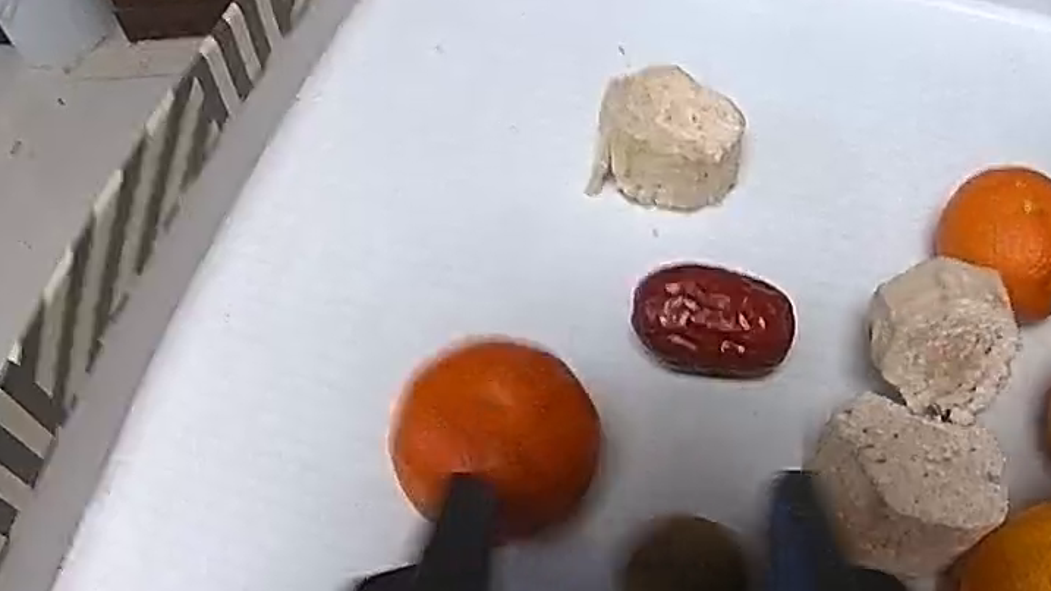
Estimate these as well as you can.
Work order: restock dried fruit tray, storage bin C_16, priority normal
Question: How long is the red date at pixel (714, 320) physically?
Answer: 2.9cm end to end.

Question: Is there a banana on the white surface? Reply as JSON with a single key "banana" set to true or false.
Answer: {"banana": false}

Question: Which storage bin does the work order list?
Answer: C_16

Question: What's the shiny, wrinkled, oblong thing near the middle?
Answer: a dried red date

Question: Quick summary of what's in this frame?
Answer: A gripper hovers over a white surface holding several orange citrus-like fruits, a wrinkled dark red date, some pale crumbly chunks and a blurry brown round object, with a striped edge at the left.

